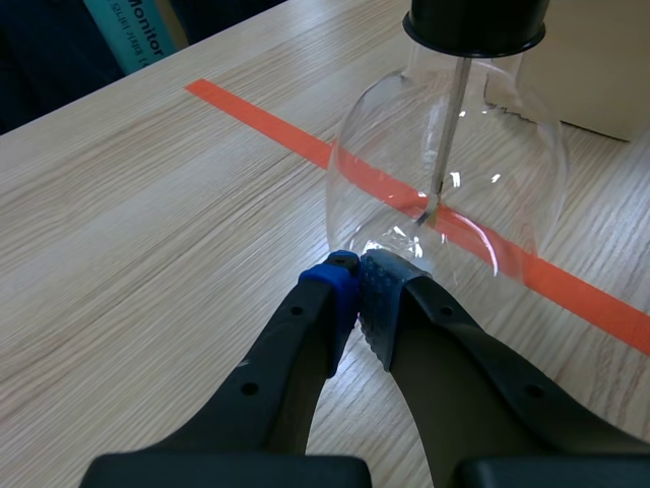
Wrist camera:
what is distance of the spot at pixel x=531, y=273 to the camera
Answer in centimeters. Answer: 19.5 cm, roughly.
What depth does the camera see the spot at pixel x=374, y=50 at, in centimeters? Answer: 34.8 cm.
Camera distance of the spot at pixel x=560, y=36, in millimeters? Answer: That's 234 mm.
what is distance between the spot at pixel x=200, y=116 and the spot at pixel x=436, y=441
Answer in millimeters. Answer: Around 290 mm.
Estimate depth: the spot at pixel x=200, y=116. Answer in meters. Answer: The depth is 0.307 m.
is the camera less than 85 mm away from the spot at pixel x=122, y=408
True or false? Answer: False
